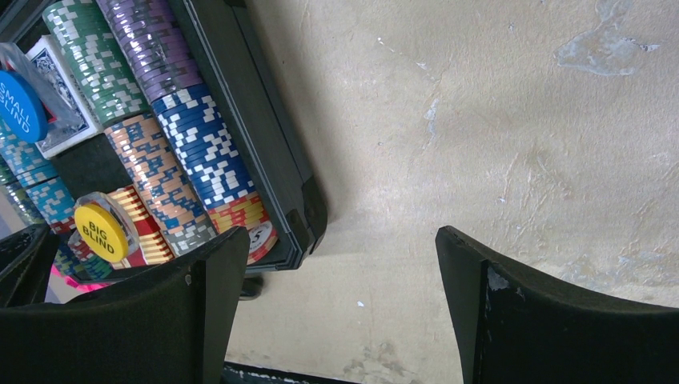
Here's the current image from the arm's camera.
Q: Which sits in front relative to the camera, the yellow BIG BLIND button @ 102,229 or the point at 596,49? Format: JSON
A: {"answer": "point at 596,49"}
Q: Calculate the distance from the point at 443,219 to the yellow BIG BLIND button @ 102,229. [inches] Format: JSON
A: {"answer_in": 9.7}
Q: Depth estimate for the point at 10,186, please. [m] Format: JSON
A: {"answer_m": 0.318}
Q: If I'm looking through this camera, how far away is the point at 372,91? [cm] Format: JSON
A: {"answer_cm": 20.7}
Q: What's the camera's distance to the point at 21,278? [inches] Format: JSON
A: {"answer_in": 10.7}
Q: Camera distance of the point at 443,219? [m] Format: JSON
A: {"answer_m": 0.224}
